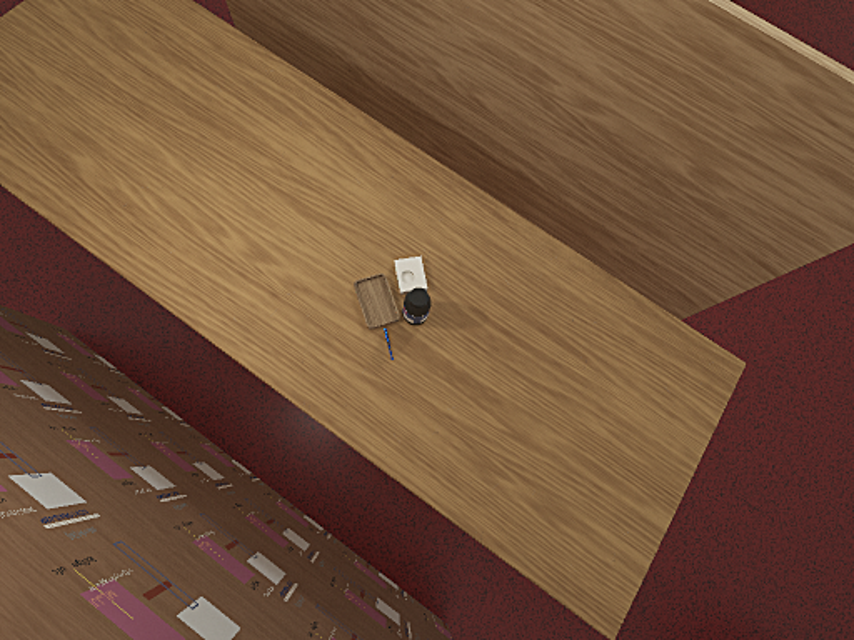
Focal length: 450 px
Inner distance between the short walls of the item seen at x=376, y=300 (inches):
3.3 inches
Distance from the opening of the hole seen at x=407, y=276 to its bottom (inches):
0.3 inches
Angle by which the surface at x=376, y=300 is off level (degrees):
0°
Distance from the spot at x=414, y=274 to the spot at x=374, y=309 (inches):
3.6 inches
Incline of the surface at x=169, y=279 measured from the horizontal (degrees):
0°
